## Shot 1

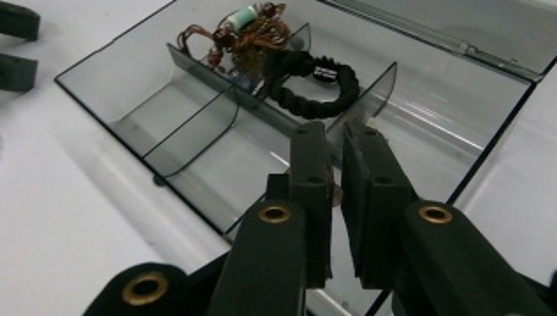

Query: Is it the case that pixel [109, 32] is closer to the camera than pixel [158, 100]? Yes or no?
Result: No.
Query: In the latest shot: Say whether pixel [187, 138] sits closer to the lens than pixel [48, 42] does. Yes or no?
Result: Yes.
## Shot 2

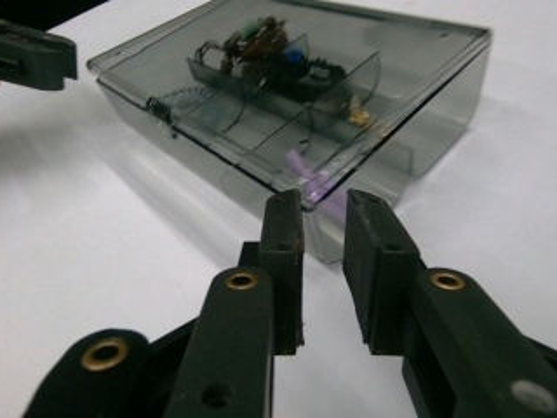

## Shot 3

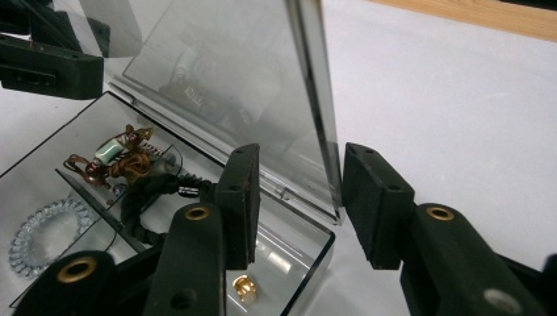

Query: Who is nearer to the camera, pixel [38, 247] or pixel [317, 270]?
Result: Pixel [317, 270].
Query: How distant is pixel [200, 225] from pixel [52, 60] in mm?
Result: Approx. 125 mm.
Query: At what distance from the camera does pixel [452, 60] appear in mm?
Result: Approx. 225 mm.
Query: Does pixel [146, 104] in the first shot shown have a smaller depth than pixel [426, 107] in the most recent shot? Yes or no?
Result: No.
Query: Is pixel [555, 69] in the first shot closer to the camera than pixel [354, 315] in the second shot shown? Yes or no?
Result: No.
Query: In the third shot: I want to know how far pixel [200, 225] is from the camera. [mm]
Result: Approx. 63 mm.
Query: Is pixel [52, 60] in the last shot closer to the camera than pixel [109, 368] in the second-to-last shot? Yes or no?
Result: No.
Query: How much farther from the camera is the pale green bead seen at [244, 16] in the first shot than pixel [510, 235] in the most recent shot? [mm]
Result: 51 mm.
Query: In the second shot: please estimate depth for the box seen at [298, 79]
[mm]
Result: Approx. 230 mm.
